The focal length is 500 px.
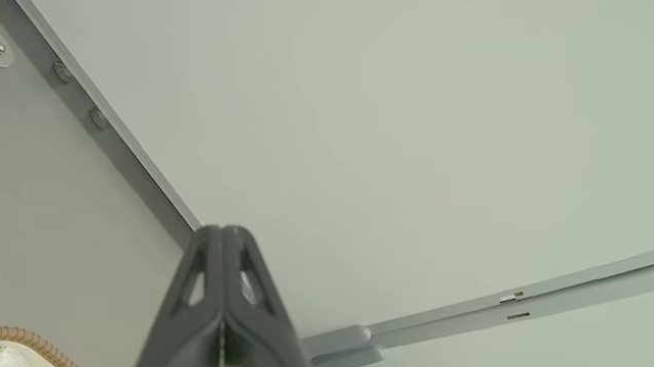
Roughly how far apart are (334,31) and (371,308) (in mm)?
504

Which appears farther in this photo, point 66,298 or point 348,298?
point 348,298

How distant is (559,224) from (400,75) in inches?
13.51

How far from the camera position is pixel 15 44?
676 mm

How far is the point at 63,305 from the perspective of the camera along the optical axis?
1.936 ft

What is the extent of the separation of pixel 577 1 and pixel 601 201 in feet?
0.973

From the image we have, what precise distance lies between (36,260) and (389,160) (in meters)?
0.510

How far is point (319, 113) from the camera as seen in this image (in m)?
0.725

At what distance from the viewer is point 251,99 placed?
0.710 m

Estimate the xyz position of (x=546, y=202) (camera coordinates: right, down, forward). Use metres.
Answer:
(0.308, 0.029, 0.806)

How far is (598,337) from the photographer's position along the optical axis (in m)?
0.957

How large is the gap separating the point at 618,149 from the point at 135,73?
2.164 feet

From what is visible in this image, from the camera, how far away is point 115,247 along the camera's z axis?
72.4 cm

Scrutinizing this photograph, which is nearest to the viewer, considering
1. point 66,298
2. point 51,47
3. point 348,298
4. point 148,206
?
point 66,298

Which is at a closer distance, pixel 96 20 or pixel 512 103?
pixel 96 20

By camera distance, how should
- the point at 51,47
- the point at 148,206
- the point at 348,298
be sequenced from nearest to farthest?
the point at 51,47 < the point at 148,206 < the point at 348,298

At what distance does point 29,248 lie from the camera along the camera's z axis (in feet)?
1.871

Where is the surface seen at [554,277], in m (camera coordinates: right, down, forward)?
(0.356, 0.153, 0.887)

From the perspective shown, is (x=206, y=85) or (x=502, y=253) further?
(x=502, y=253)

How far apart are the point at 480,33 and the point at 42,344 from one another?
1.968ft

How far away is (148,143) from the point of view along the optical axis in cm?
74.8

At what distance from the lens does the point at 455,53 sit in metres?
0.682

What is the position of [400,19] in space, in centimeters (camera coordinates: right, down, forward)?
(8.6, -19.9, 65.8)
